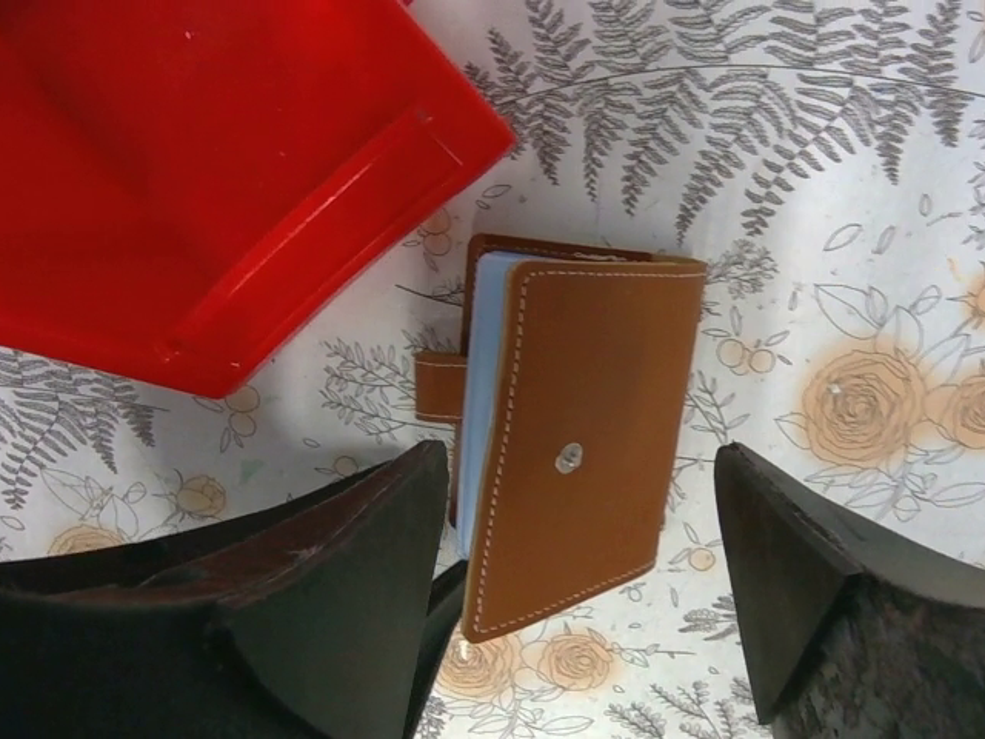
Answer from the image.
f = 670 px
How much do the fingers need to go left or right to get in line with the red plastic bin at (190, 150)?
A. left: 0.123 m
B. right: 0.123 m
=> A. left: 0.123 m
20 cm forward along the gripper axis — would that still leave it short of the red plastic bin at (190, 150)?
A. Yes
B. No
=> B. No
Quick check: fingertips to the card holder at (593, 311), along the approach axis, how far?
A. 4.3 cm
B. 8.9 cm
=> A. 4.3 cm
